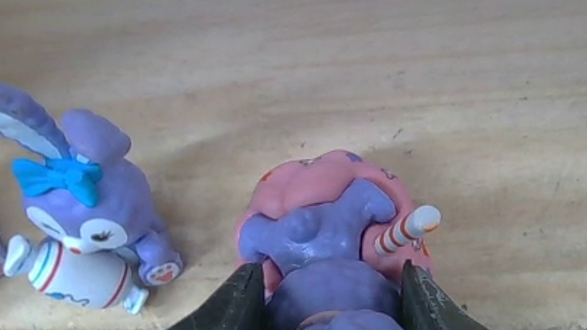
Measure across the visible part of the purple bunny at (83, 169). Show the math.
Physical size: about 3.6 cm
Edge pixels: (26, 208), (129, 139)
Size in the image = sqrt((129 - 26)^2 + (208 - 139)^2) = 124 px
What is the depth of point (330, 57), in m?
0.22
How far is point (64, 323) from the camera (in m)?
0.20
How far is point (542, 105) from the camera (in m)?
0.20
